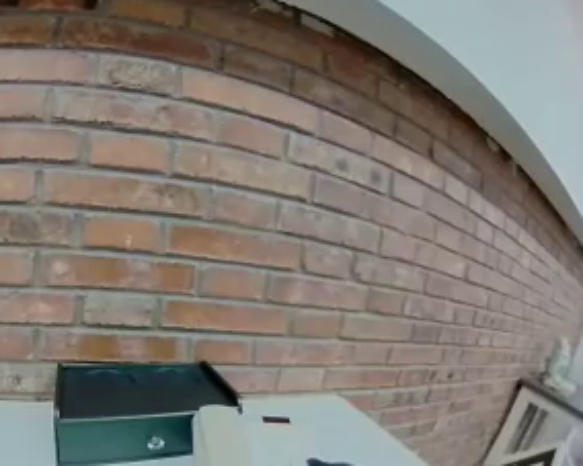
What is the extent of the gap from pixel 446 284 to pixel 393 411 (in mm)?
358

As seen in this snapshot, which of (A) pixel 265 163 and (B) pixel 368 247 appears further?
(B) pixel 368 247

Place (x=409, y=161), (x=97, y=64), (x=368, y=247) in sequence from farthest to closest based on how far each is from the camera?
(x=409, y=161) > (x=368, y=247) > (x=97, y=64)

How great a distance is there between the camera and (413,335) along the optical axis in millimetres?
767

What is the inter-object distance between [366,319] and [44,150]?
25.90 inches

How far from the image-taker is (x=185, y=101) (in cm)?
46.2

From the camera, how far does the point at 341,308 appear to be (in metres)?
0.631

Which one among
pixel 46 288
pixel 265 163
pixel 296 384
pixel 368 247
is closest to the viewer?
pixel 46 288

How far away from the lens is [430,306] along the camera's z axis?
0.791 metres

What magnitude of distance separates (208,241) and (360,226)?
1.008 feet

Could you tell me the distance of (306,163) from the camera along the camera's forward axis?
0.574m

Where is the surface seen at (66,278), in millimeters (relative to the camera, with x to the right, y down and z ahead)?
(-311, 45, 362)

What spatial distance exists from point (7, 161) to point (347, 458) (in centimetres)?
66.6

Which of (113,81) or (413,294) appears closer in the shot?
(113,81)

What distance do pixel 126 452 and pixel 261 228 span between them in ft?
1.300

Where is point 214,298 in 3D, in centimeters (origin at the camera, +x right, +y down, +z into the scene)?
(-12.1, 10.2, 48.5)

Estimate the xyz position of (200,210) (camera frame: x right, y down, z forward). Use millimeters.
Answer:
(-134, -38, 472)

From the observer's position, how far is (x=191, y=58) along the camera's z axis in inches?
18.40

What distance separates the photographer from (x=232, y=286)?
0.502 m

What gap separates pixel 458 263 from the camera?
0.846 m

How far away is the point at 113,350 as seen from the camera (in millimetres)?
393

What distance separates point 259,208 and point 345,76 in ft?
1.024
